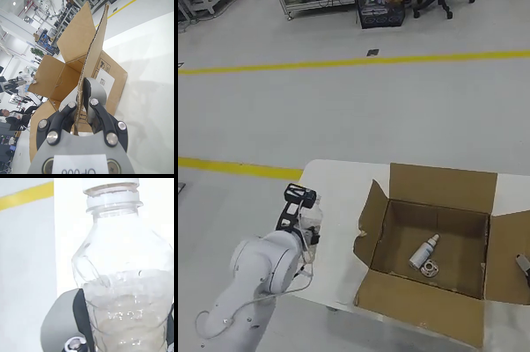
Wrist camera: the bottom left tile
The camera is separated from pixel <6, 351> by 146 centimeters.
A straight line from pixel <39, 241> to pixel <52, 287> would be 34 centimeters long.
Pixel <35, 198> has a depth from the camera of 151 centimeters.
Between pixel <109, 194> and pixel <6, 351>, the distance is 165 centimeters.
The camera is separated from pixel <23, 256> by 150 centimeters.
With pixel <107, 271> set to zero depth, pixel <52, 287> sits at 124 centimeters.
